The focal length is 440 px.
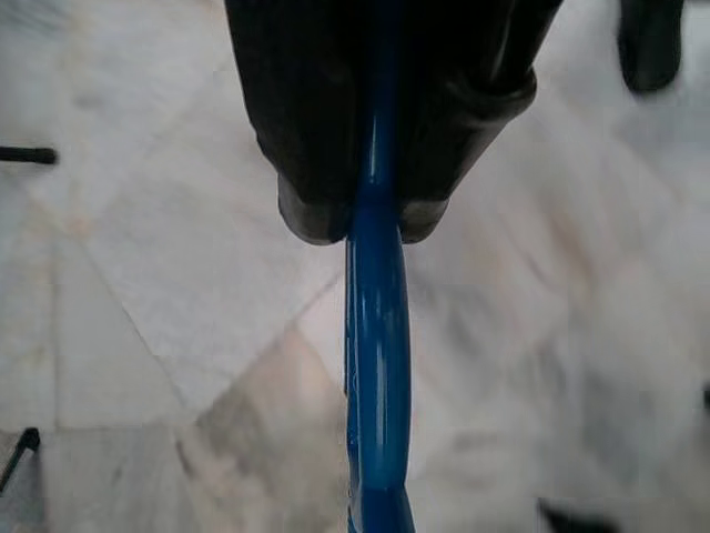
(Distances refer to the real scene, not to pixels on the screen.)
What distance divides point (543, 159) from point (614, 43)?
16.6cm

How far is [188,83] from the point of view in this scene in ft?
2.074

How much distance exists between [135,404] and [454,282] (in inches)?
21.18

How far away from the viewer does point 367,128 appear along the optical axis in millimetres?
67

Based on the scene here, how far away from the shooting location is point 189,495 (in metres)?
0.723

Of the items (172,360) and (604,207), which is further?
(172,360)

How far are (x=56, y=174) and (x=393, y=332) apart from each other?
77.6 centimetres

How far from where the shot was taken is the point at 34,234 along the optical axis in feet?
2.269

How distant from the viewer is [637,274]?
62.0cm

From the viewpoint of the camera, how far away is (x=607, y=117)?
0.584 metres

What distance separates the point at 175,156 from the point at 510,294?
52.5 cm

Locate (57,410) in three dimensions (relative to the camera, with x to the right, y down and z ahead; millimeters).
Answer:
(-494, 230, 728)

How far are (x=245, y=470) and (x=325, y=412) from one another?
0.551 ft

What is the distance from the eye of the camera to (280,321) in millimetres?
664

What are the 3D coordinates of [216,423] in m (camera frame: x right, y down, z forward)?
(-0.219, 0.241, 0.700)

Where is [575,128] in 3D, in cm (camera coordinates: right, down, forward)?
(29.3, -19.1, 59.0)

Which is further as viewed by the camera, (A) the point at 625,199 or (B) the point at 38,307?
(B) the point at 38,307

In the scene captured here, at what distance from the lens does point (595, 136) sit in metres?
0.590

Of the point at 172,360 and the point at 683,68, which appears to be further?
the point at 172,360

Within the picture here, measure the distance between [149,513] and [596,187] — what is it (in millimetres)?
862

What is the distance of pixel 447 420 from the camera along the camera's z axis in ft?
2.186
